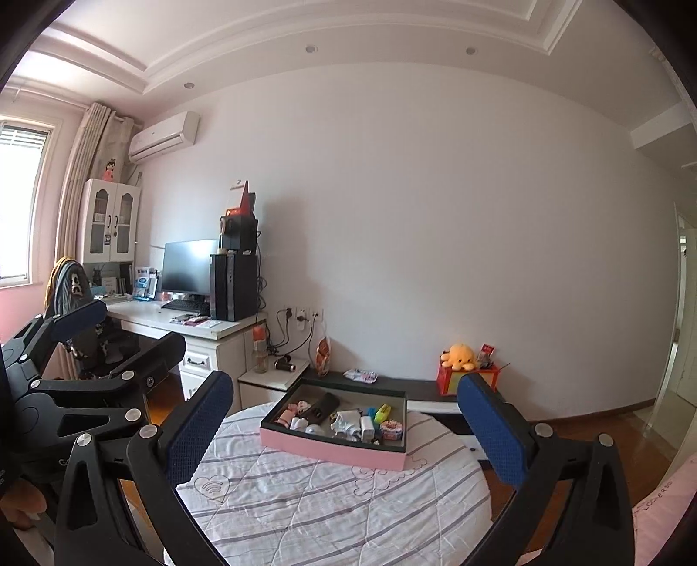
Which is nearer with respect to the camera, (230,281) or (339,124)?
(230,281)

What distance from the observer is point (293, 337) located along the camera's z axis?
1.668 m

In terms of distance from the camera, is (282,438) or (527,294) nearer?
(282,438)

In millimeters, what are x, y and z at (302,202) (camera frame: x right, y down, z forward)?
(-253, -601, 1594)

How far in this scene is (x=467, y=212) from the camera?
4.673 feet

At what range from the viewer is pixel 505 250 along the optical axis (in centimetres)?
140.1

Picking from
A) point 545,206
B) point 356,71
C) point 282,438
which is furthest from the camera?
point 356,71

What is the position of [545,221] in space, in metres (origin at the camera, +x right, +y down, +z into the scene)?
(1.308, -0.496, 1.324)

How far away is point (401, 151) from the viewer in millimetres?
1456

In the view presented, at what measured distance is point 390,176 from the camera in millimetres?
1485

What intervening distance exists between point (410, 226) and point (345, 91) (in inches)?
43.04

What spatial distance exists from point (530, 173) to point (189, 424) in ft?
6.488

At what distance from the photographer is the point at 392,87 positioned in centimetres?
140.5

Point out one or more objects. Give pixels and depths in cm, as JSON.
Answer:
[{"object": "tray", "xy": [333, 451], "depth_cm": 43.8}, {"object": "round bed", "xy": [331, 514], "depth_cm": 31.0}]

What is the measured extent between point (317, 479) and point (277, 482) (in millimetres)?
71

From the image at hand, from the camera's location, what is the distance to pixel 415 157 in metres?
1.445

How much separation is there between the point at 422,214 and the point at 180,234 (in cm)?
177.6

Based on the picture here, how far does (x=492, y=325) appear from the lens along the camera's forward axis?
1457 mm
